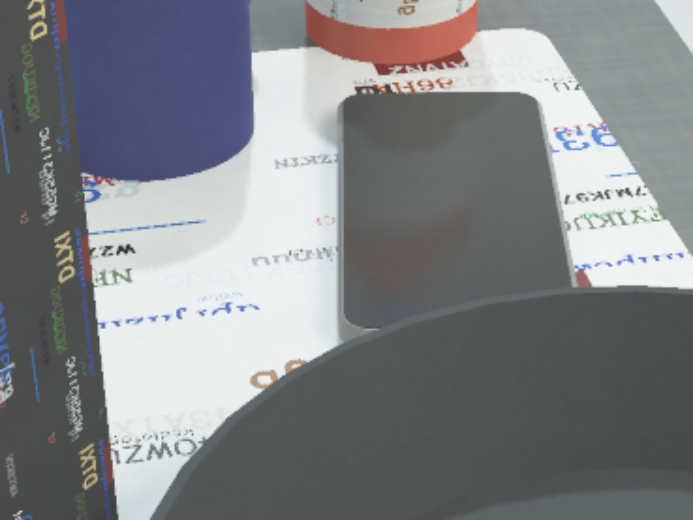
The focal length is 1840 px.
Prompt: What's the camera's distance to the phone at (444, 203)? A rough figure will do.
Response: 60 centimeters

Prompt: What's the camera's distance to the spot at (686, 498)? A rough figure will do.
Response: 48 centimeters

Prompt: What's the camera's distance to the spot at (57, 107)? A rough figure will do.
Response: 41 centimeters

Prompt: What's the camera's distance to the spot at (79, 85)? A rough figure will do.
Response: 61 centimeters

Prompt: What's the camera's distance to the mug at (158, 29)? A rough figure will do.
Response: 60 centimeters

